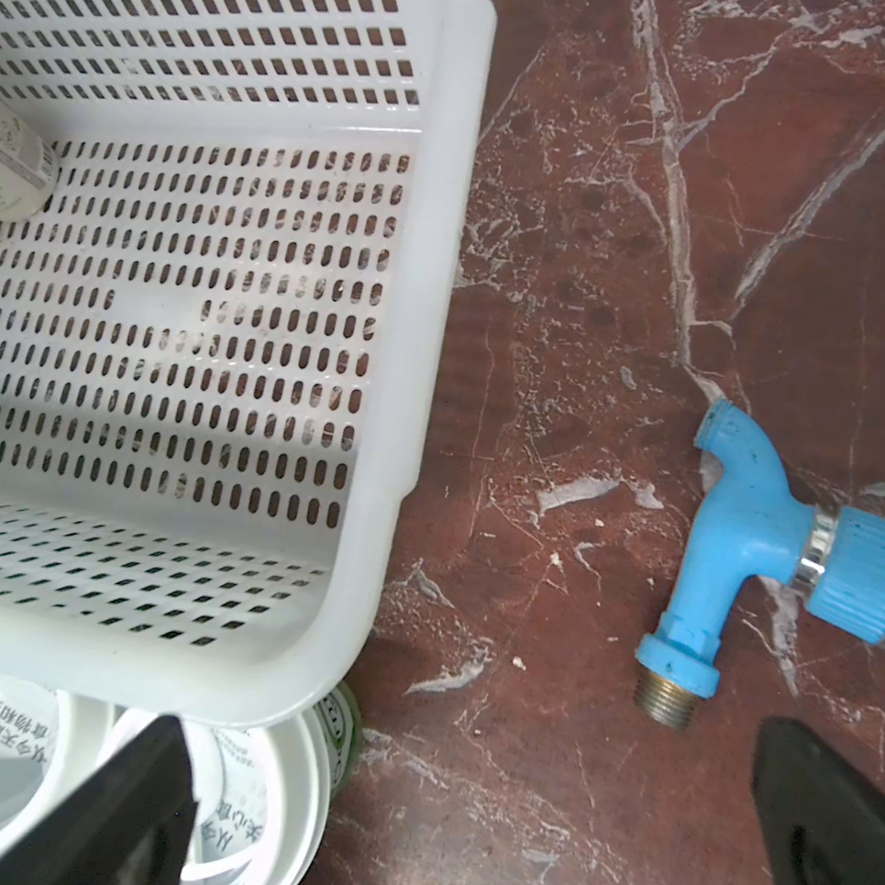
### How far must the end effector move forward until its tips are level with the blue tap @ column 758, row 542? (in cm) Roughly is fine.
approximately 11 cm

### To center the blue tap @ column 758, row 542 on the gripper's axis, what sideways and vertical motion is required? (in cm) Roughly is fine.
right: 10 cm; down: 5 cm

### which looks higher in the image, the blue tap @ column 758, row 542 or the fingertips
the blue tap @ column 758, row 542

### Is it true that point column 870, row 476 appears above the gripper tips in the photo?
yes

